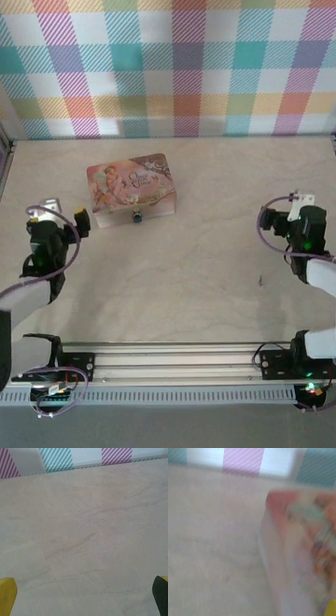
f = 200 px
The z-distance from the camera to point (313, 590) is 0.17 m.
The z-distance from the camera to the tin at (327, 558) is 0.19 m.
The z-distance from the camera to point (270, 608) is 0.24 m.
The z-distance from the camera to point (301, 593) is 0.18 m.
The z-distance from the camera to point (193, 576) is 0.25 m.
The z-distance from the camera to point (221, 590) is 0.24 m.
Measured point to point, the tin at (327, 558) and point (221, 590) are 0.12 m apart.
